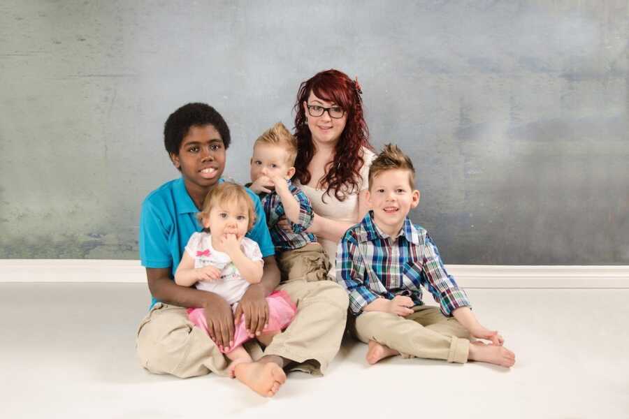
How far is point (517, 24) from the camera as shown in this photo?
3.56 m

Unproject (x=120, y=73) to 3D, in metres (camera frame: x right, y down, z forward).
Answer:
(-1.06, -0.74, 3.68)

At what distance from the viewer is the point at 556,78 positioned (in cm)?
360

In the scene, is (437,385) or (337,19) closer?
(437,385)

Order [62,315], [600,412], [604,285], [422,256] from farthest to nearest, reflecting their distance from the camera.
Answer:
[604,285] → [62,315] → [422,256] → [600,412]

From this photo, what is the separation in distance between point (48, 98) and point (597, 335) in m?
3.01

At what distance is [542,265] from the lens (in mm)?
3758

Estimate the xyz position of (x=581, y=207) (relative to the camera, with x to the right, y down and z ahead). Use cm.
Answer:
(147, -1, 370)

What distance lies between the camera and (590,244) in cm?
374

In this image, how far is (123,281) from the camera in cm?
382

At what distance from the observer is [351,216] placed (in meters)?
2.95

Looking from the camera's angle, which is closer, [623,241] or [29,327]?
[29,327]

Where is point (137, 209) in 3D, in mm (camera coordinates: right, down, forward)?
(-995, -2, 3789)

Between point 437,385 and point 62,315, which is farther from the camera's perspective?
point 62,315

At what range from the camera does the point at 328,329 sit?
2.36m

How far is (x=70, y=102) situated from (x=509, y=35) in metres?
2.41

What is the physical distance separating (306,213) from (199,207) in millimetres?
454

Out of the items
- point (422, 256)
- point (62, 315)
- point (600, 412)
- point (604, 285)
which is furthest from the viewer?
point (604, 285)

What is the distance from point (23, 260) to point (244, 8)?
190 cm

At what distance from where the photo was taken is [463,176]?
3678 mm

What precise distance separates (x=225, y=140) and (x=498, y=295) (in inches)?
69.5

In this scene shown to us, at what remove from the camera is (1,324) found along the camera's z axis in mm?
2945

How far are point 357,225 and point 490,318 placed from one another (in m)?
0.84
